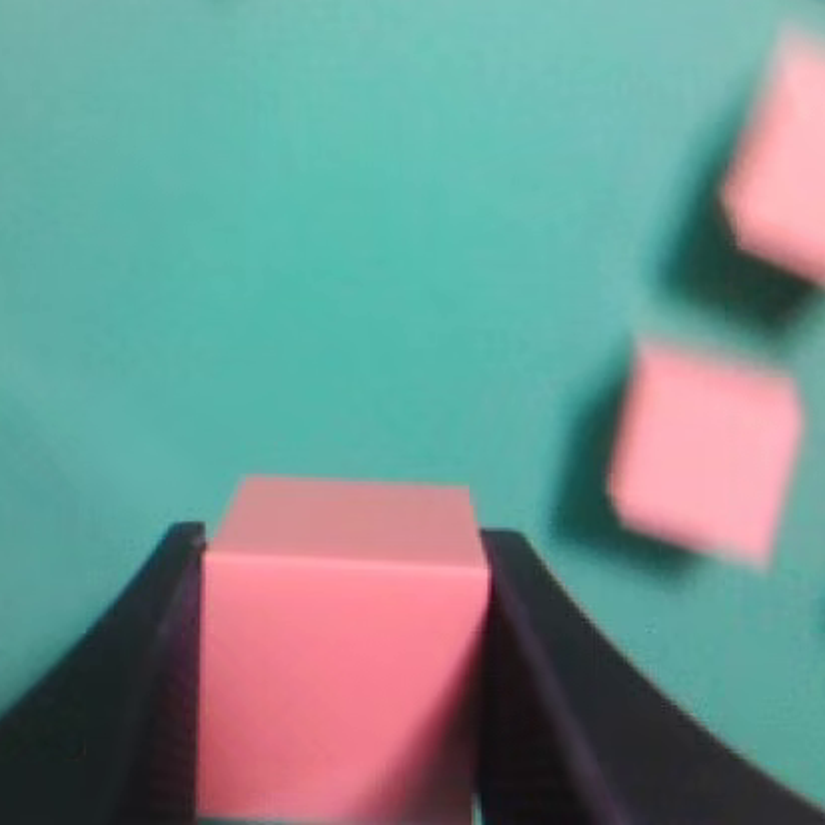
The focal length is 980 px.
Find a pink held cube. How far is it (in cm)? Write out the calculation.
Position in the image: (338, 658)
Opposite edges: (200, 645), (472, 658)
Size in pixels = √((472 - 200)² + (658 - 645)²) = 272 px
True size ≈ 2.8 cm
Distance from the camera = focal length · true size / size in pixels = 980 · 2.8 / 272 = 10.1 cm
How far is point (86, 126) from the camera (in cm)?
24.0
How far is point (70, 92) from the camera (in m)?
0.240
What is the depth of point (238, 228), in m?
0.235
